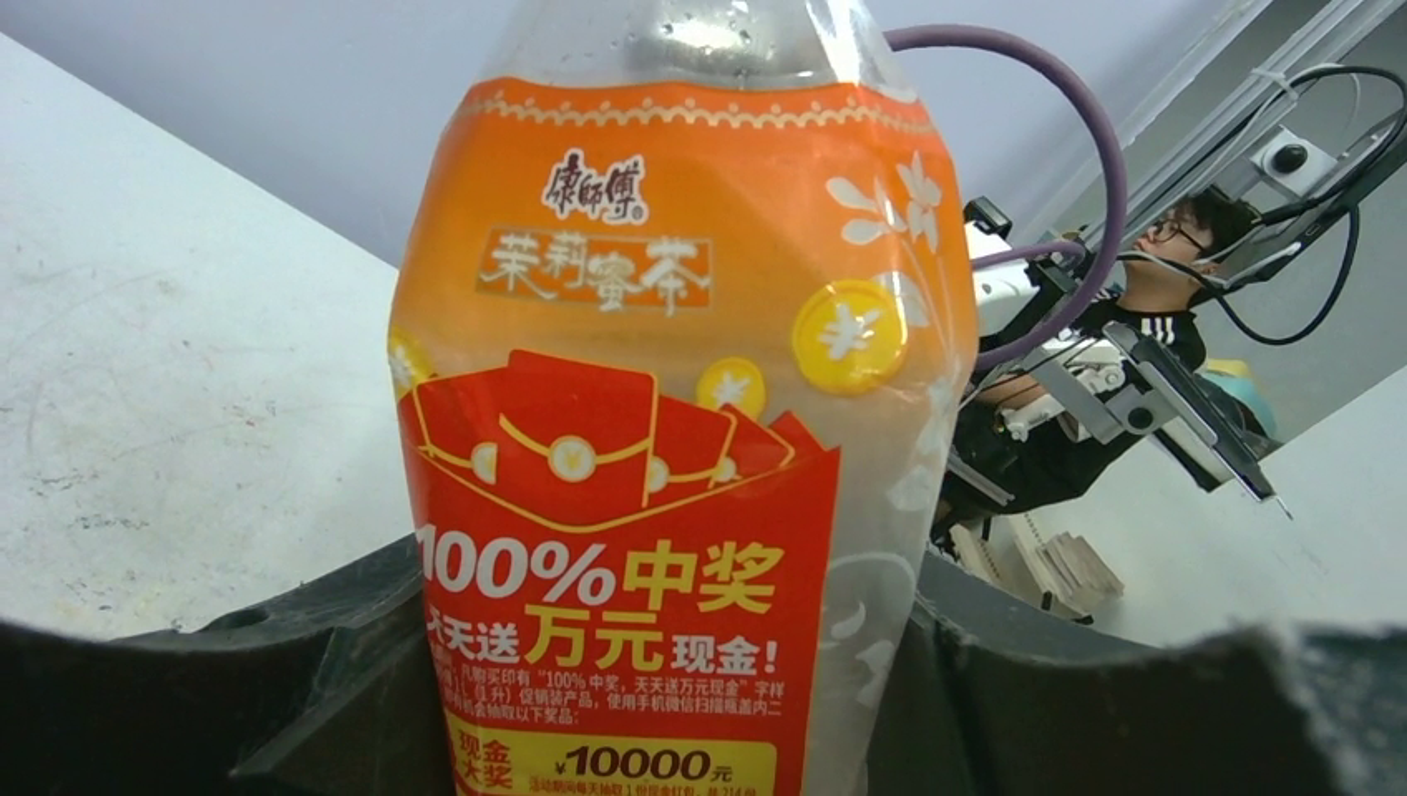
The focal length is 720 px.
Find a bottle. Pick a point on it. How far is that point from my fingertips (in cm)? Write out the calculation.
Where the fingertips would meet: pixel (674, 488), depth ≈ 14.9 cm
Bottle: pixel (686, 307), depth ≈ 6.7 cm
Forward = object depth - fingertip depth = 6.7 - 14.9 = -8.2 cm
Right of the fingertips ≈ 0.4 cm
Down from the fingertips ≈ -2.6 cm
Straight-line distance = √(forward² + right² + down²) = √((-8.2)² + 0.4² + (-2.6)²) = 8.6 cm
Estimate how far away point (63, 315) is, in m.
0.439
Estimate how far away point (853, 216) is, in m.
0.069
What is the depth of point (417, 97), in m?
0.654
